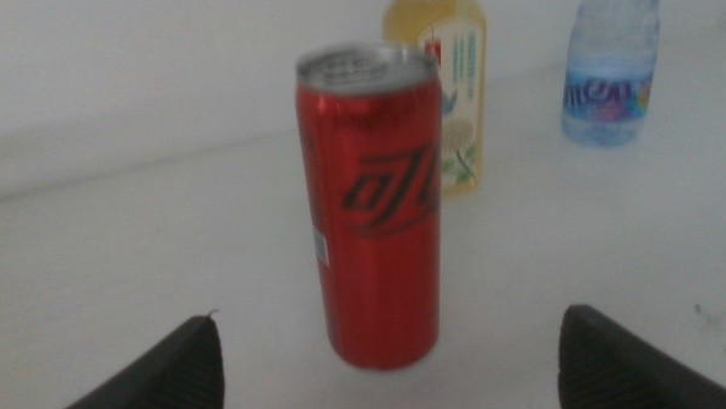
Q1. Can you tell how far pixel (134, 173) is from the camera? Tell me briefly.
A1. Somewhere near 48.2cm.

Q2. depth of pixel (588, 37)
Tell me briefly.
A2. 41.1cm from the camera.

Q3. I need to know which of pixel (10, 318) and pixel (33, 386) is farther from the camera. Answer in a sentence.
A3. It's pixel (10, 318).

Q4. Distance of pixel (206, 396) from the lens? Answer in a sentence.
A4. Its depth is about 11.1cm.

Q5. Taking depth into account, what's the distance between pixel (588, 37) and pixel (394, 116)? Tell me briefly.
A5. Around 28.6cm, point to point.

